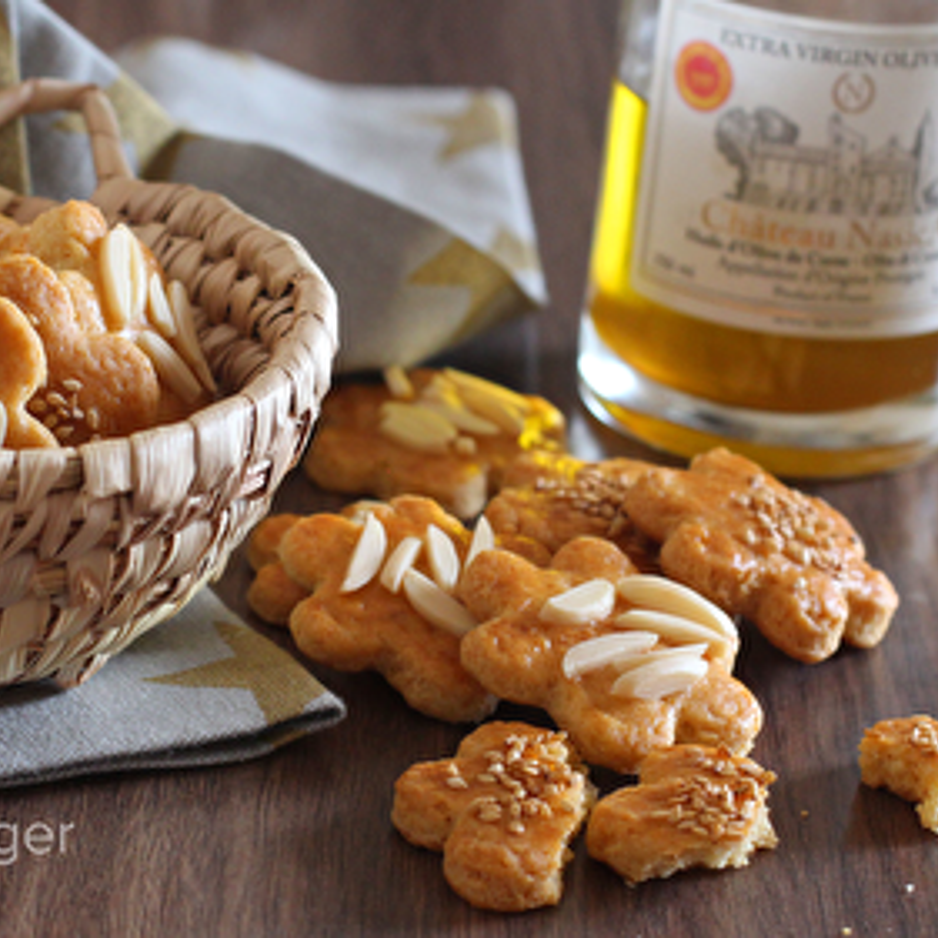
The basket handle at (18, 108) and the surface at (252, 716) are 19.0 cm apart.
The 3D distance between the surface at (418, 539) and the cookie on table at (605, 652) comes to 6.0 cm.
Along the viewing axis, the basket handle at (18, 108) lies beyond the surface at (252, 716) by 10.9 cm.
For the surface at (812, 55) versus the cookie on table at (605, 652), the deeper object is the surface at (812, 55).
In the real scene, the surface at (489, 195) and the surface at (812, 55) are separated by 21.5 cm, point to point.
